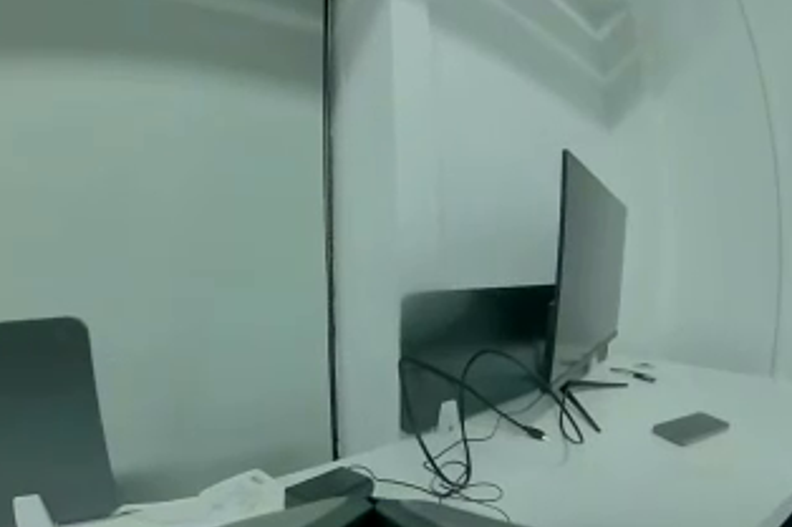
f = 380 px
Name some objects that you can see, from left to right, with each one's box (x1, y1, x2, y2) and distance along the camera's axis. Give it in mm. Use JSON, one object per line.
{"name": "gray desk divider", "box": [401, 285, 555, 434], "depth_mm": 641}
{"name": "black computer monitor", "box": [547, 151, 628, 383], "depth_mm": 657}
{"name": "gray smartphone", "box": [653, 414, 729, 446], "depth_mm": 577}

